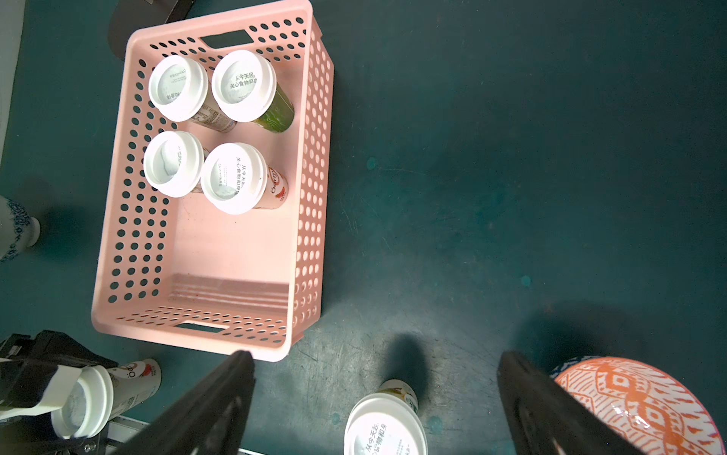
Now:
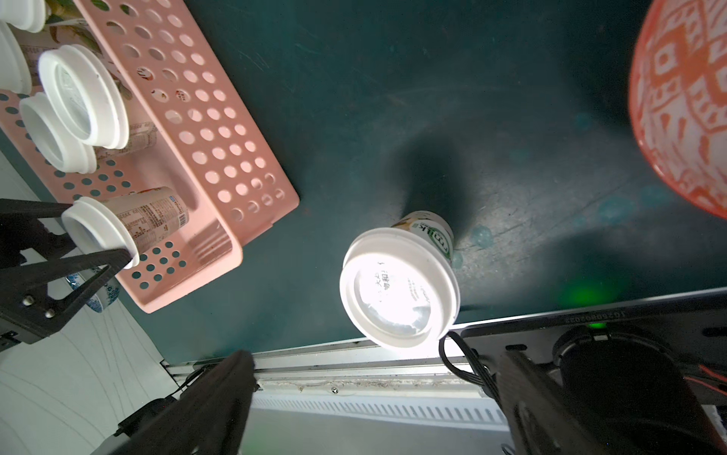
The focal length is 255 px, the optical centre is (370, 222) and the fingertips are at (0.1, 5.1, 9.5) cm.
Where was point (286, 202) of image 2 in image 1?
[314, 317]
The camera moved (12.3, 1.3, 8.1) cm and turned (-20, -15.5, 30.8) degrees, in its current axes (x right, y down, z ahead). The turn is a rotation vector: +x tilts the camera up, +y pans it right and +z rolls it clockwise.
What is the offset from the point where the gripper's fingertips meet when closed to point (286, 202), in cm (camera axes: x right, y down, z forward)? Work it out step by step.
In image 1: (314, 317)
Lens distortion: small
Without the rotation = (314, 317) rotated by (20, 15.5, -30.8) degrees = (412, 224)
Parallax in x = 412 − 286 = 126 px
Pixels from centre = 412 − 370 = 42 px
Depth = (focal length × move right − pixels from centre × move ahead) ÷ parallax = (255 × 12.3 − 42 × 8.1) ÷ 126 = (3136.5 − 340.2) ÷ 126 = 2796.3 ÷ 126 = 22.2 cm
Right of the camera ≈ -7.4 cm
Down from the camera ≈ -1.6 cm
From the fingertips = (right, down, depth) − fingertips = (-7.4, -1.6, 22.2) − (0.1, 5.1, 9.5) = (-7.5, -6.7, 12.7) cm
If I closed now, would that point be between the fingertips? no
